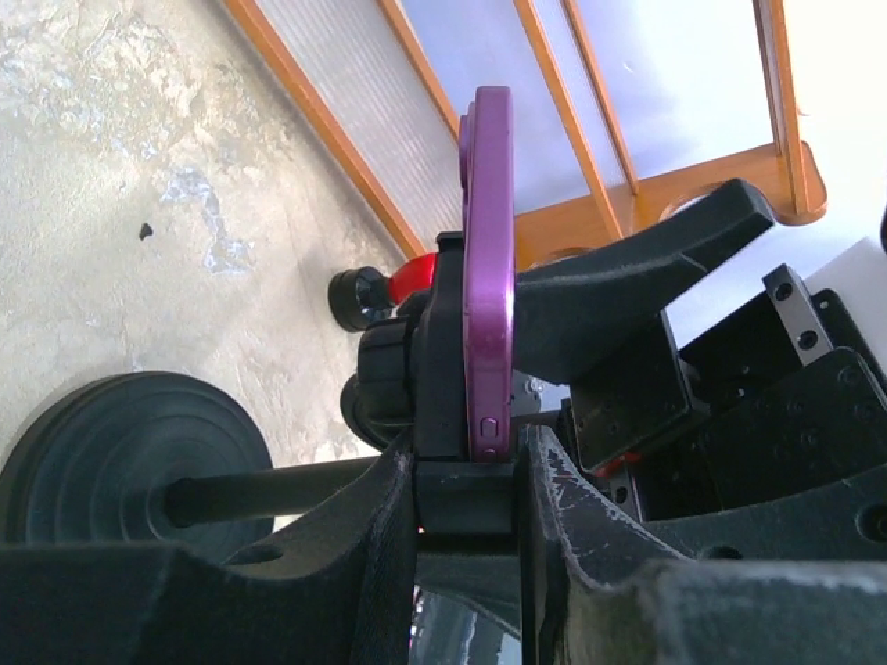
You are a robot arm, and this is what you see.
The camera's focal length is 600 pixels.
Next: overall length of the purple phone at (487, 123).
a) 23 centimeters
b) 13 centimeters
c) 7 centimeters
c
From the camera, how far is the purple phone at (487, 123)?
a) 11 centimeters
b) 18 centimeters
a
